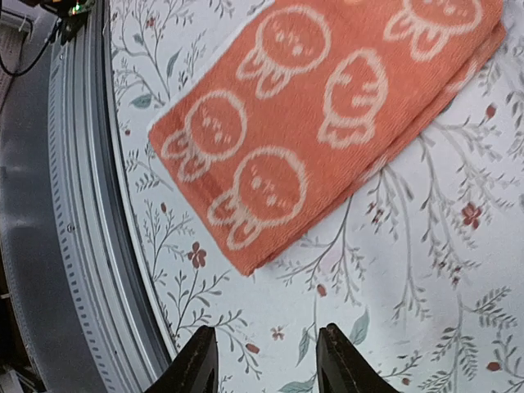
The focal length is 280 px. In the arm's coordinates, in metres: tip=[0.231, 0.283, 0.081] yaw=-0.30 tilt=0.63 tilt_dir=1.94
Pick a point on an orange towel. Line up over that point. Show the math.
Orange towel: pixel (324, 88)
Going straight down, the gripper lands at: (318, 284)
Error right in the picture ≈ 0.011 m
Error up in the picture ≈ 0.116 m
Picture right, in the arm's axes = (cos(yaw), sin(yaw)) = (cos(-0.30), sin(-0.30)) = (0.955, -0.296)
Picture up, in the arm's axes = (-sin(yaw), cos(yaw)) = (0.296, 0.955)
Move = error right * picture right + error up * picture up = 0.011 * (0.955, -0.296) + 0.116 * (0.296, 0.955) = (0.045, 0.108) m
Target = tip + move = (0.231, 0.283) + (0.045, 0.108) = (0.276, 0.391) m
Length of the move = sqrt(0.045^2 + 0.108^2) = 0.117 m
Lined up before the move (within 0.02 m)? 0.117 >= 0.02, so no
